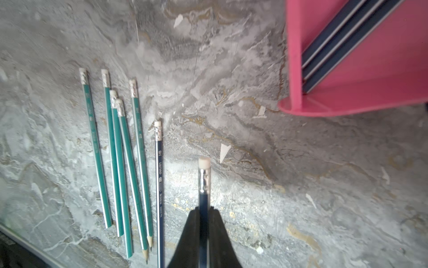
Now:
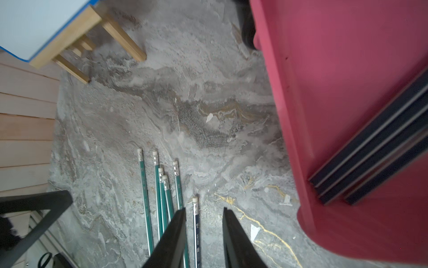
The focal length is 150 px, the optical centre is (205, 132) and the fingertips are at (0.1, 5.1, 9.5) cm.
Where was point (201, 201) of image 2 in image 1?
[165, 126]
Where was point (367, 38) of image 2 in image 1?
out of view
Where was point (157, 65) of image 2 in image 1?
out of view
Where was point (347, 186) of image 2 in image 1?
[337, 62]
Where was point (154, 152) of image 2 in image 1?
[104, 71]
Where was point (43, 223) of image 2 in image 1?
out of view
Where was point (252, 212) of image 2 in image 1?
[223, 130]
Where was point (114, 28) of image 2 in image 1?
out of view
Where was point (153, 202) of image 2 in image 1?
[104, 136]
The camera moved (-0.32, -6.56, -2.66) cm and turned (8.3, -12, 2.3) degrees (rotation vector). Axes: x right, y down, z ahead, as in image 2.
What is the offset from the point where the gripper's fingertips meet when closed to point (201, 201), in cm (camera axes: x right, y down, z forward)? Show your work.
In image 1: (165, 126)
Lens distortion: small, but non-square pixels can throw off triangulation
Depth by eye ≈ 19.8 cm
Right of the camera ≈ -0.6 cm
Down from the camera ≈ 8.6 cm
Offset = (right, down, depth) − fingertips = (-0.6, 8.6, 19.8) − (0.1, 5.1, 9.5) = (-0.7, 3.5, 10.3) cm
Between the fingers? no
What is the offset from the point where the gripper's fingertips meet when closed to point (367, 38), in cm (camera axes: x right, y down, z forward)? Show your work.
In image 1: out of view, so can't triangulate
Depth by eye ≈ 11.6 cm
Right of the camera ≈ 12.6 cm
Down from the camera ≈ -6.8 cm
Offset = (right, down, depth) − fingertips = (12.6, -6.8, 11.6) − (0.1, 5.1, 9.5) = (12.5, -11.9, 2.1) cm
Between the fingers? no
